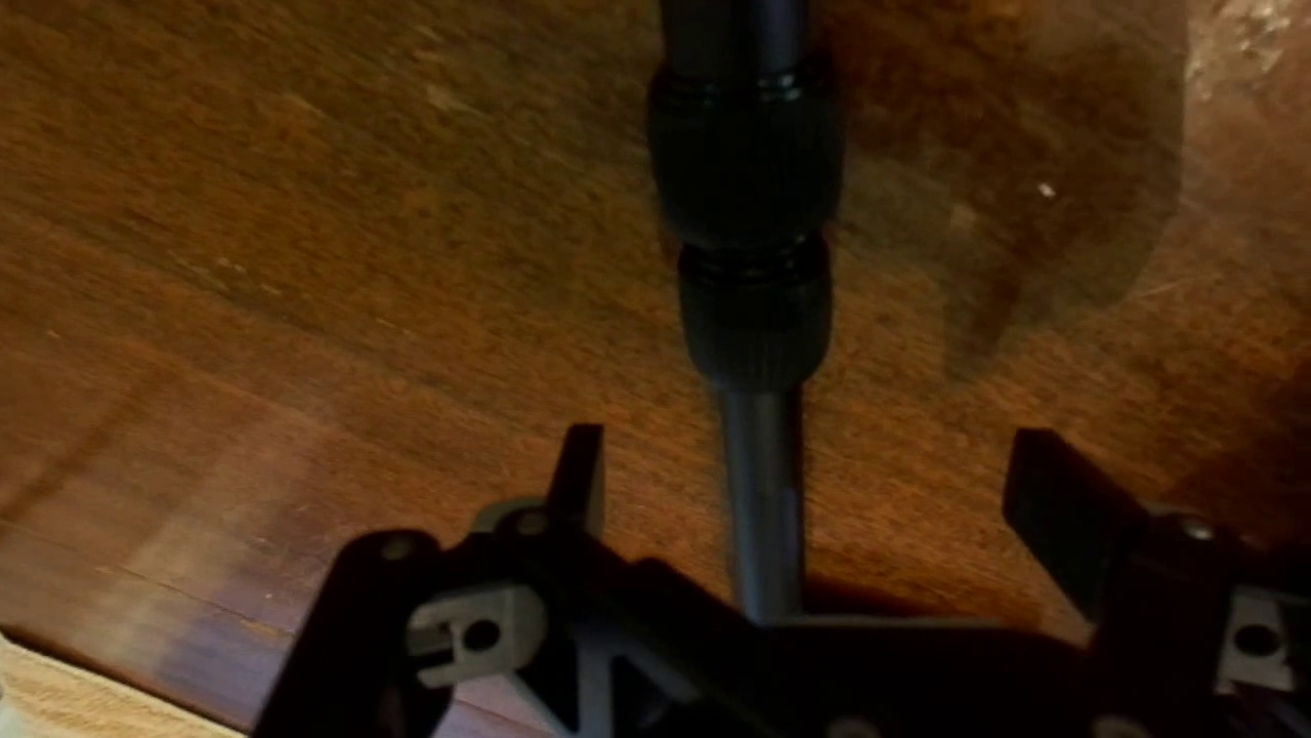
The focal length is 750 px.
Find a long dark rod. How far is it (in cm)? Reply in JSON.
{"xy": [758, 413], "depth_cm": 17.5}
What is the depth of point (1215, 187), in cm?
14.2
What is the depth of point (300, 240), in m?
0.194
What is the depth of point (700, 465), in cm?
21.9
